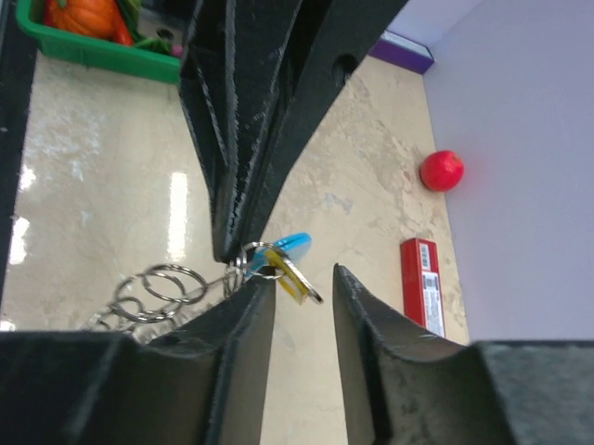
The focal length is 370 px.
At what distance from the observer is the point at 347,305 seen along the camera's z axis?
0.338ft

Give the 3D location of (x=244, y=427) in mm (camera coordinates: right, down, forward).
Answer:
(-13, 43, 78)

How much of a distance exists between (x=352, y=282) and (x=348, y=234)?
1.622 ft

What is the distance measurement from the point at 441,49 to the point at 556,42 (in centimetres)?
25.0

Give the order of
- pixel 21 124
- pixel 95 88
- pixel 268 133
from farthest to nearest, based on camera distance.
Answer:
pixel 95 88, pixel 21 124, pixel 268 133

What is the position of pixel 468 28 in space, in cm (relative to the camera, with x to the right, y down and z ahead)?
(33.1, -40.4, 72.8)

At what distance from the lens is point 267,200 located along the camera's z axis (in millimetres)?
130

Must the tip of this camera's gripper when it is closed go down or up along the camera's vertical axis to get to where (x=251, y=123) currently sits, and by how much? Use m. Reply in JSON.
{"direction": "up", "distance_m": 0.050}

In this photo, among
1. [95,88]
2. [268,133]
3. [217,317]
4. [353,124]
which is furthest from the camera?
[353,124]

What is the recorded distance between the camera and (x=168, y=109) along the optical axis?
52.2 centimetres

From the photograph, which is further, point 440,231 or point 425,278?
point 440,231

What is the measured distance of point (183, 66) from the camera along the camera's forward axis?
0.145 metres

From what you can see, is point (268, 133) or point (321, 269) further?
point (321, 269)

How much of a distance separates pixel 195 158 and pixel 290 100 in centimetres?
43.9

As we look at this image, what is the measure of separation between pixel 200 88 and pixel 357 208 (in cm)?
50.4

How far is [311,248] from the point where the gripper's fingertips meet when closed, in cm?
42.2

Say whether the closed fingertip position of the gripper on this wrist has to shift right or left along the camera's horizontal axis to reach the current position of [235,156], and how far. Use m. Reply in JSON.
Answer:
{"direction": "left", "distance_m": 0.021}

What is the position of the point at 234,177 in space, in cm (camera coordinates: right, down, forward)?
(-2.3, -1.7, 12.2)

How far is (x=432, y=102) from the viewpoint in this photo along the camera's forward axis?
2.625 ft

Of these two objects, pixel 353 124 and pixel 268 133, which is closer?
pixel 268 133

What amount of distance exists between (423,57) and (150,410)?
0.885m

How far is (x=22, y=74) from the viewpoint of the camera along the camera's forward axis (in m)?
0.446

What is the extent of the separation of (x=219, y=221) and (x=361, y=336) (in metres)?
0.075

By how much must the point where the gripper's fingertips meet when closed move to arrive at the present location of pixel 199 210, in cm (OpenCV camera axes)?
(-14.4, -4.2, 35.5)

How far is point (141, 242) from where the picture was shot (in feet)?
1.505

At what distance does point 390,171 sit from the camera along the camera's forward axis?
698 mm

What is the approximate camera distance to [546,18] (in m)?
0.594
